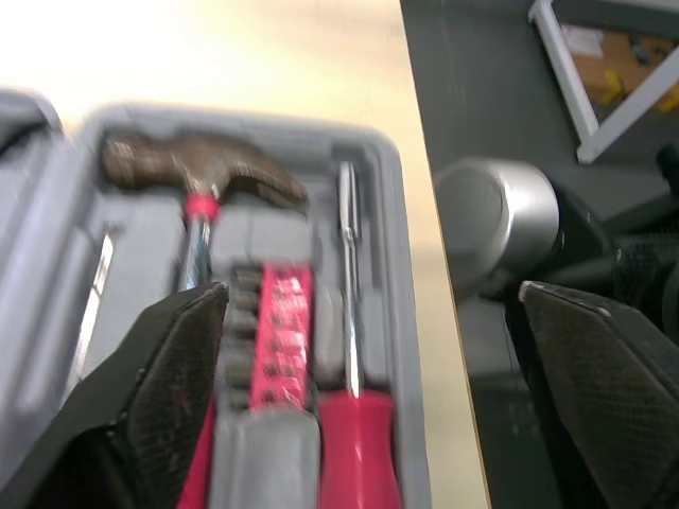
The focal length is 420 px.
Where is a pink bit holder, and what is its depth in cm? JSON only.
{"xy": [281, 339], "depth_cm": 12.9}
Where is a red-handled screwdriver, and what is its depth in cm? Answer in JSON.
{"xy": [354, 467], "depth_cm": 11.1}
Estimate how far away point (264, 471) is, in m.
0.112
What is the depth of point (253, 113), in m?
0.194
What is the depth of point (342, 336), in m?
0.133
